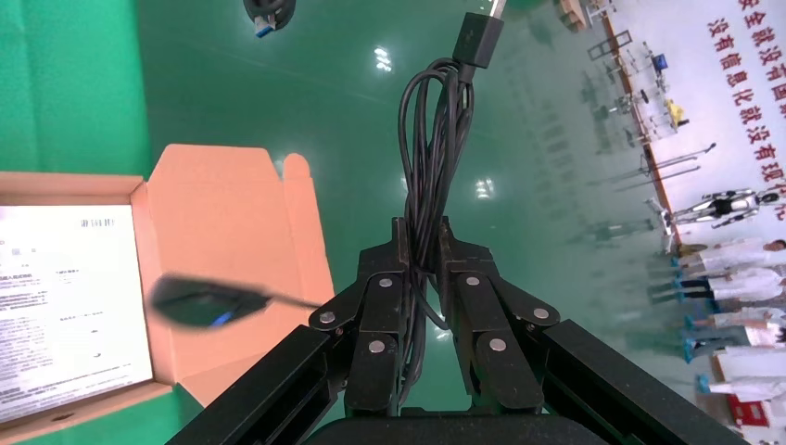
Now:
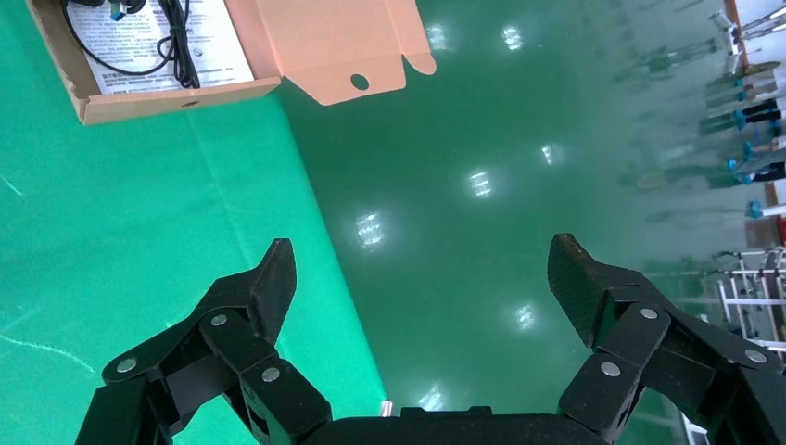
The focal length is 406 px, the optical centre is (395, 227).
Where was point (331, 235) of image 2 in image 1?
out of view
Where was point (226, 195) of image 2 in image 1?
out of view
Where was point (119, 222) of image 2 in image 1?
out of view
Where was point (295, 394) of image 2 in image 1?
on the gripper
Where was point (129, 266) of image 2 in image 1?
out of view
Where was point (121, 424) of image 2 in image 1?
on the gripper
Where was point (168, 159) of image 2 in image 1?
out of view
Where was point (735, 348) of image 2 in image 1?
on the gripper
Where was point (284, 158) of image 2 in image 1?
out of view
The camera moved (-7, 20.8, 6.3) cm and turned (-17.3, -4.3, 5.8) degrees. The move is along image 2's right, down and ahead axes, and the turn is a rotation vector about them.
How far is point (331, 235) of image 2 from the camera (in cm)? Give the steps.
Match in image 1: out of view, so can't triangulate
Estimated depth ~ 49.3 cm
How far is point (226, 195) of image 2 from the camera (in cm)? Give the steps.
Match in image 1: out of view, so can't triangulate
Estimated depth ~ 41.5 cm
